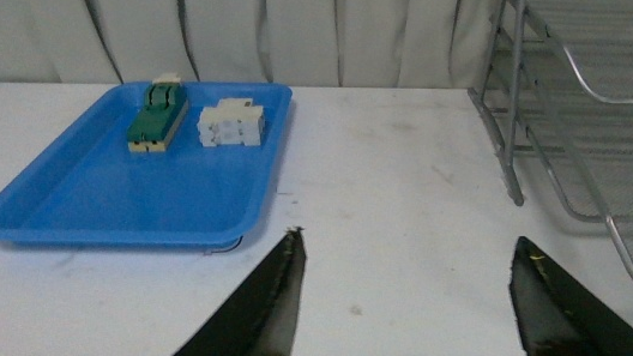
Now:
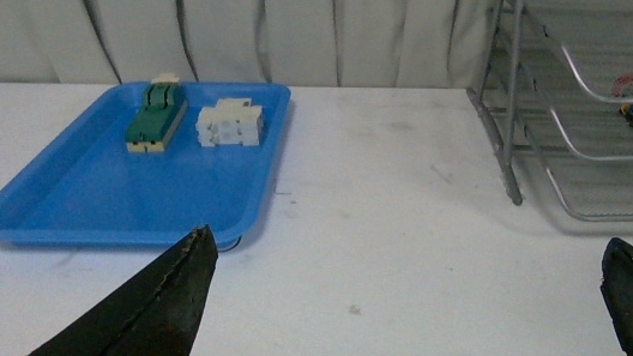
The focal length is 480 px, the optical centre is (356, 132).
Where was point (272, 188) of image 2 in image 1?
[274, 188]
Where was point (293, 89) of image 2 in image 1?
[294, 89]
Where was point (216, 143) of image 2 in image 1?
[217, 143]
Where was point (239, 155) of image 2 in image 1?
[240, 155]
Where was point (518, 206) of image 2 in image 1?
[519, 207]
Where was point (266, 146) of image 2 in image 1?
[267, 146]
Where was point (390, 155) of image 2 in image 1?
[391, 155]
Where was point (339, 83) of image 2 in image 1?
[341, 83]
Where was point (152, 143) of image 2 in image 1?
[154, 143]
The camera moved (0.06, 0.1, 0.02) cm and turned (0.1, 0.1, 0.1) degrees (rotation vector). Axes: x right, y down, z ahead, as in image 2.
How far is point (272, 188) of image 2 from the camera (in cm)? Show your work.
In image 1: (274, 188)
Lens distortion: small
With the camera's turn undone = (274, 188) rotated by (-0.1, -0.1, -0.1) degrees = (273, 189)
Shift in x = 273 - 272 = 1 px, too small to triangulate
Estimated depth: about 54.7 cm
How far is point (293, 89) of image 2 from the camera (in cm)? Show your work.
In image 1: (294, 89)
Lens distortion: small
With the camera's turn undone = (294, 89) rotated by (-0.1, -0.1, -0.1) degrees = (293, 90)
Shift in y = 90 - 89 = 1 px, too small to triangulate
Estimated depth: about 77.3 cm
